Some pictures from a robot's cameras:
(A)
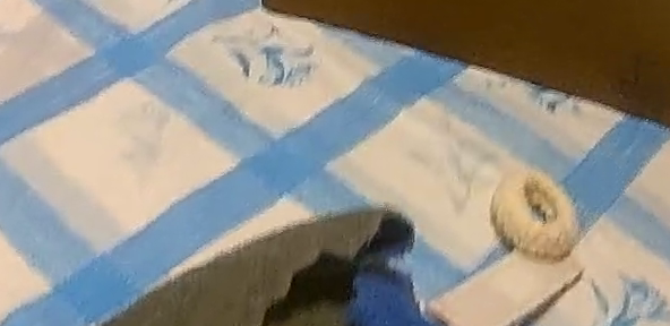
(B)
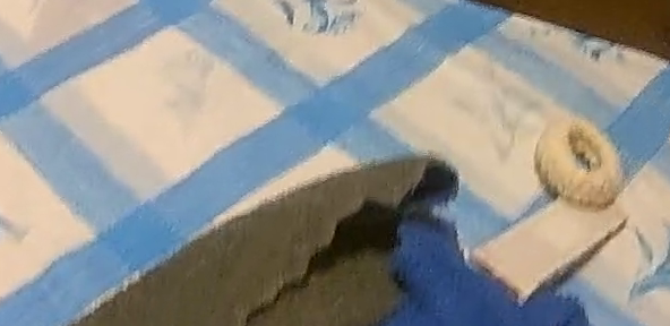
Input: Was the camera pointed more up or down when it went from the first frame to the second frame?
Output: down
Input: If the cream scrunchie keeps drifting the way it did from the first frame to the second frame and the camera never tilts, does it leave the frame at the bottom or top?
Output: top
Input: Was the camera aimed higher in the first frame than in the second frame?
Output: yes
